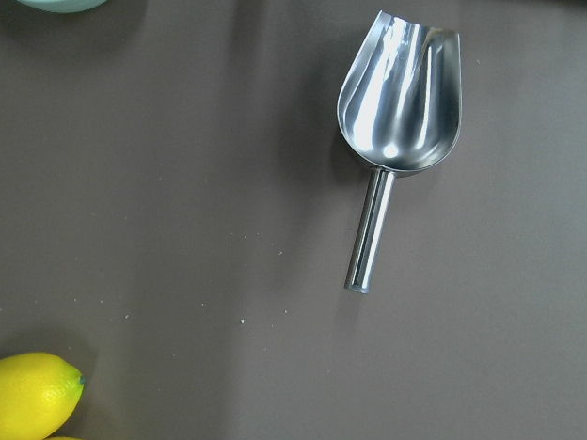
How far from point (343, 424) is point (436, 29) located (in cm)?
34.2

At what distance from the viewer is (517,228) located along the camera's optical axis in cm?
37.4

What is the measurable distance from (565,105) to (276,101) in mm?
254

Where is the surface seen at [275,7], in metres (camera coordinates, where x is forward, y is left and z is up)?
(0.381, 0.016, 0.186)

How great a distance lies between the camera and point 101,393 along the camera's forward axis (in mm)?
362

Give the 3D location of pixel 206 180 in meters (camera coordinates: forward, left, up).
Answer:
(0.372, 0.074, 0.034)

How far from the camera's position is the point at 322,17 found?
1.250 feet

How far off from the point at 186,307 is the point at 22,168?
7.25 inches

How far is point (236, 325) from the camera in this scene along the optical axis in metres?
0.367

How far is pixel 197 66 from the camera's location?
377 mm

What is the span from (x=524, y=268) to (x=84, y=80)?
412 mm

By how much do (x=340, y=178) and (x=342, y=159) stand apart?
0.017 m

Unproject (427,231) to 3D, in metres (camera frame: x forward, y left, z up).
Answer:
(0.373, -0.115, -0.010)

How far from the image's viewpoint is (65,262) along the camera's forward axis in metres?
0.367

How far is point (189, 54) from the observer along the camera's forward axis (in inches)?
14.85

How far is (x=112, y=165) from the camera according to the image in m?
0.371

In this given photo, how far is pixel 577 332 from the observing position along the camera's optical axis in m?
0.371

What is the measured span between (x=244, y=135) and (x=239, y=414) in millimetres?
235
